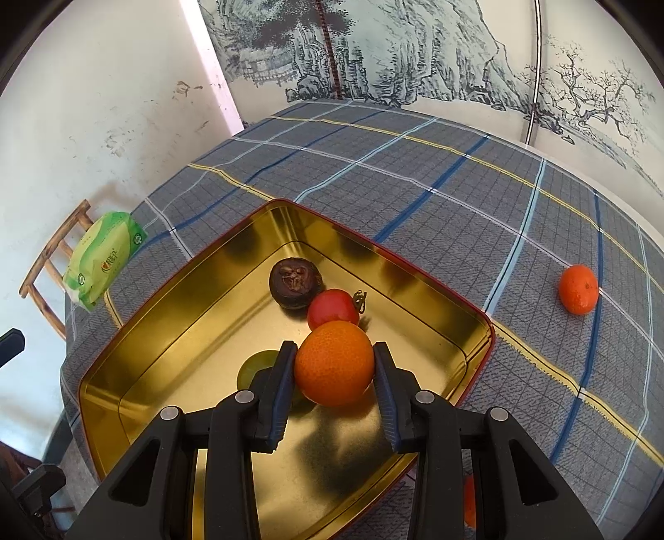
Suppose one were moved onto the camera's line of sight to the other, both keeping their distances. Which of the orange at x=333, y=370 or the green packet at x=116, y=237 would do the blocking?
=> The orange.
An arrow drawn on the photo from the green packet at x=116, y=237 to the orange at x=333, y=370 points which way horizontally, left or right?
=> Right.
Which side edge of the frame is the gold tin tray at x=181, y=353 farthest from: right or left?
=> Right.
Which way, leftward or rightward in the camera's view, must the green packet at x=116, y=237 be slid to knock into the dark brown fruit at x=296, y=282?
=> Rightward.
If this photo were flipped vertically, which side would the gold tin tray at x=181, y=353 be on, left or right?
=> Left.
